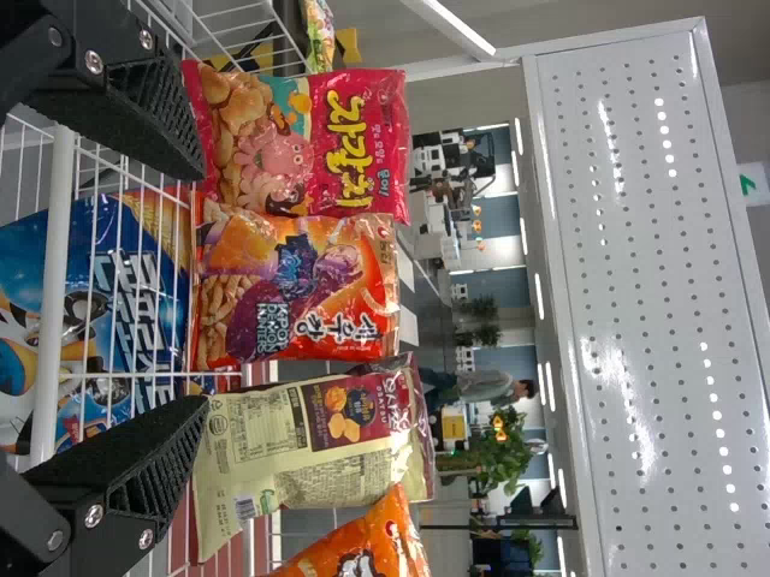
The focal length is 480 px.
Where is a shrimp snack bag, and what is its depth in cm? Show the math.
Position in the image: (303, 287)
Edges: (198, 284), (397, 290)
Size in the image = sqrt((397 - 198)^2 + (290 - 284)^2) = 199 px
Real size ≈ 19.3 cm
Distance = focal length * real size / size in the image = 480 * 19.3 / 199 = 46.6 cm
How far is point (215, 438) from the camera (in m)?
0.404
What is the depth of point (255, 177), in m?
0.473
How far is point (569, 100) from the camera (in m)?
0.505
